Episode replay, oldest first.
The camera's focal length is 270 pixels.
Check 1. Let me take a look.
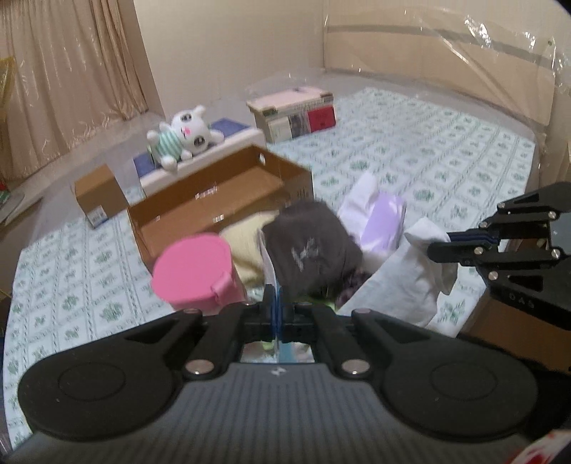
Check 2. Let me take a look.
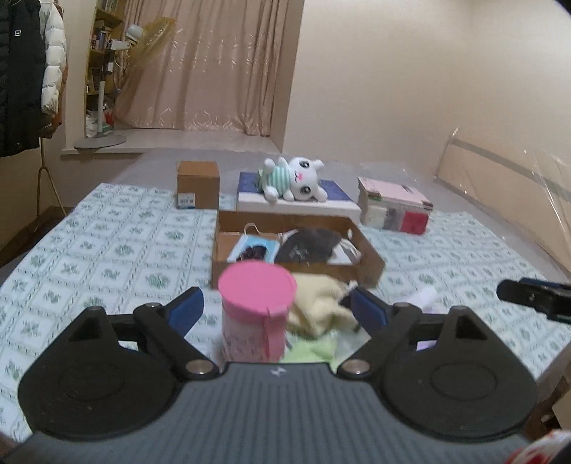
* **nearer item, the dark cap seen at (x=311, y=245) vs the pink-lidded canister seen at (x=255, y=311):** The pink-lidded canister.
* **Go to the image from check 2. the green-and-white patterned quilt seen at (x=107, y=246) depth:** 19.8 inches.
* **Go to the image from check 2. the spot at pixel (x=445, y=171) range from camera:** 65.4 inches.
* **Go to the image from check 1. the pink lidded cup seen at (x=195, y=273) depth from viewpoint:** 9.8 inches.
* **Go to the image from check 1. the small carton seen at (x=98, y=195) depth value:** 22.1 inches.
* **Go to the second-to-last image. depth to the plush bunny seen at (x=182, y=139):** 23.8 inches.
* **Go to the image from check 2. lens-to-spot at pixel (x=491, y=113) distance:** 48.9 inches.
